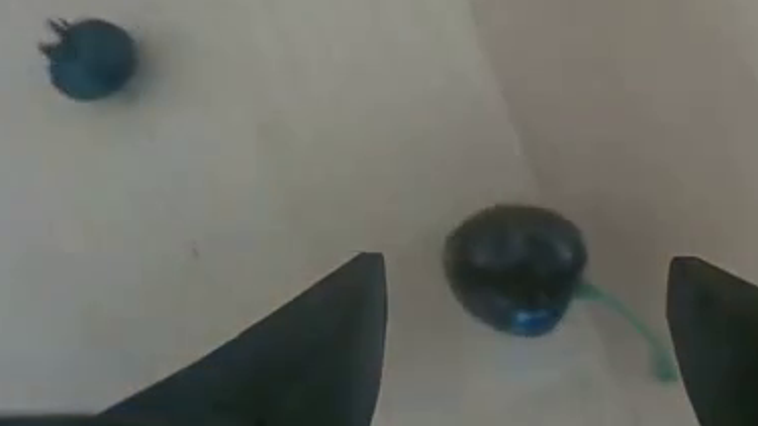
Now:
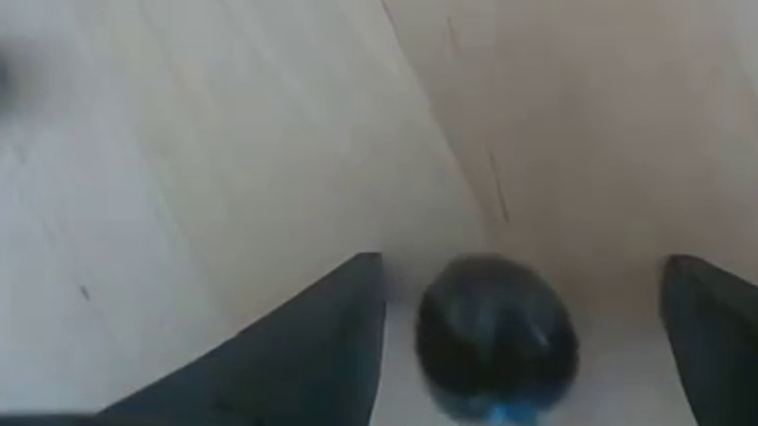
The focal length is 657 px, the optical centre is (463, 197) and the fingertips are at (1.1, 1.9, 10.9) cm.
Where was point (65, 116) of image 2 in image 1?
[195, 98]
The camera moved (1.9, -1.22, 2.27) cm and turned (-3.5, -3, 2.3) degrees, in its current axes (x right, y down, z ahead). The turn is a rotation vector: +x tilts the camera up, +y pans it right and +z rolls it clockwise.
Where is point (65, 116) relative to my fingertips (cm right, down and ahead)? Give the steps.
In image 1: (195, 98)
Lens distortion: small
Corrected for the turn = (195, 98) rotated by (3.5, 3, -2.3) degrees = (227, 69)
Disparity in x = 227 - 65 = 162 px
Pixels from centre = 227 - 463 = -236 px
Depth = (focal length * move right - pixels from centre * move ahead) / disparity = (657 * 1.9 - (-236) * 2.27) / 162 = (1248.3 - (-535.72)) / 162 = 1784.02 / 162 = 11.0 cm
Right of the camera = (x - centre x) * depth / focal length = (65 - 463) * 11.0 / 657 = -6.7 cm
Down from the camera = (y - centre y) * depth / focal length = (116 - 197) * 11.0 / 657 = -1.4 cm
From the fingertips = (right, down, depth) - fingertips = (-6.7, -1.4, 11.0) - (1.1, 1.9, 10.9) = (-7.8, -3.3, 0.1) cm
Between the fingers? no
